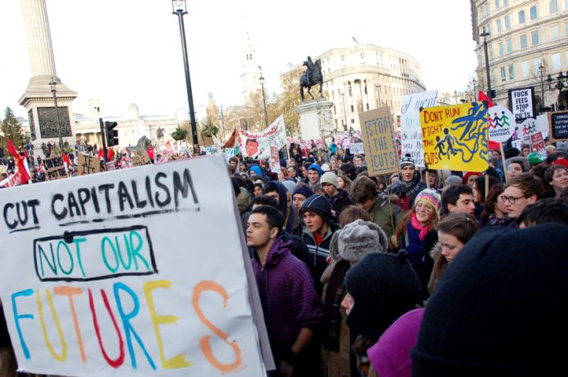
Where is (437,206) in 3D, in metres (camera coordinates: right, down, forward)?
(1.38, 0.16, 4.48)

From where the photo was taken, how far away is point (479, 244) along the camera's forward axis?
1028mm

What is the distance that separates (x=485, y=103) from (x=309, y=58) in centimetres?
2502

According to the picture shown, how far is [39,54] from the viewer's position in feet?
132

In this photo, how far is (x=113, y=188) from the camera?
2.54 metres

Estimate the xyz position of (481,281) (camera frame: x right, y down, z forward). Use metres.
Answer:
(0.39, 0.18, 0.97)

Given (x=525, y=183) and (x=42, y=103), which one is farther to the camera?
(x=42, y=103)

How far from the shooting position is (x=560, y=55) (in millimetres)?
68375

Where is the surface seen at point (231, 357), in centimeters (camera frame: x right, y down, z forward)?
(-24, 77, 229)

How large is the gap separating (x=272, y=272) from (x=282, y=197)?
300cm

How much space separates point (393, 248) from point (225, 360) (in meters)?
2.70

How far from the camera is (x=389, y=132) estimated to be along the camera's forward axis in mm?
6074

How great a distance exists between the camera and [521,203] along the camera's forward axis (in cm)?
422

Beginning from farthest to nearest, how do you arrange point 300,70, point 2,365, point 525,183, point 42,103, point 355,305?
1. point 300,70
2. point 42,103
3. point 525,183
4. point 2,365
5. point 355,305

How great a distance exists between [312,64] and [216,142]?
12.2 meters

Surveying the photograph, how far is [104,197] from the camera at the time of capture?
256 centimetres

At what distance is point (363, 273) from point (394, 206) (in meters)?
3.58

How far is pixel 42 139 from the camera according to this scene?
3788cm

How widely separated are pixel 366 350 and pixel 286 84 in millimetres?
64343

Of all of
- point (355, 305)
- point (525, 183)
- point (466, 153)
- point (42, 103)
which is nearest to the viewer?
point (355, 305)

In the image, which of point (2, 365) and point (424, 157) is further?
point (424, 157)

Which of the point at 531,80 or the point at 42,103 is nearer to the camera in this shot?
the point at 42,103

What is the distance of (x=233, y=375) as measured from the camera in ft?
7.46
